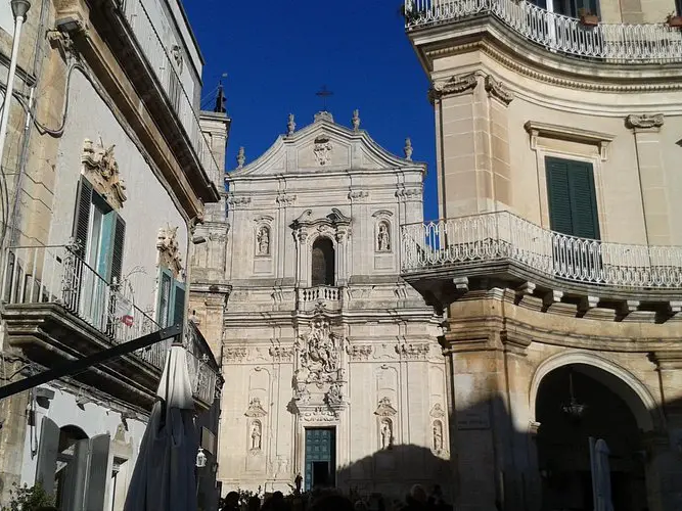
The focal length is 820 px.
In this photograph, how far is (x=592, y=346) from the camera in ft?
48.1

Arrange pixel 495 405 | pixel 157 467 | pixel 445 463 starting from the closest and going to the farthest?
pixel 157 467
pixel 495 405
pixel 445 463

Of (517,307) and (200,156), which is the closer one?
(517,307)

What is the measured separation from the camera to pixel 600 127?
16.3 meters

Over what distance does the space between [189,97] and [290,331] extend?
14.4 m

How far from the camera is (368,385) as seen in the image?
101ft

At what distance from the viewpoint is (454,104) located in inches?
605

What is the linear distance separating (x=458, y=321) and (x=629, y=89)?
6.29 metres

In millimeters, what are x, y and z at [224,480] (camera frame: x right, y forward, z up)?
(-4265, 29763, -8248)

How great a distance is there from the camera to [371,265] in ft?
105

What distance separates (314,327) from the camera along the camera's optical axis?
31.3 m

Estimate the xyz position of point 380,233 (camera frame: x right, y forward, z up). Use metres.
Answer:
(1.59, 32.46, 0.87)

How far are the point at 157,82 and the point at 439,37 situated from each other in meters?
5.35

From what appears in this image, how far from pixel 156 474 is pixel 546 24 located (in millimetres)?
12614

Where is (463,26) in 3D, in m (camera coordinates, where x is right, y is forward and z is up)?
(2.29, 15.27, 4.29)

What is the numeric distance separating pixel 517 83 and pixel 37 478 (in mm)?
11178

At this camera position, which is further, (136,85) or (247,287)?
(247,287)

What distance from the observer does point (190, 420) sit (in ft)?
29.4

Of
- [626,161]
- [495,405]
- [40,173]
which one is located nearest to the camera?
[40,173]

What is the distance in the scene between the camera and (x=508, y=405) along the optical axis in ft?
44.6

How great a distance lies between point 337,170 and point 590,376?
19824 mm

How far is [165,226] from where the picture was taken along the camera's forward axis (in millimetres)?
16568

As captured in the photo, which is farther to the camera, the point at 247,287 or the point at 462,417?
the point at 247,287
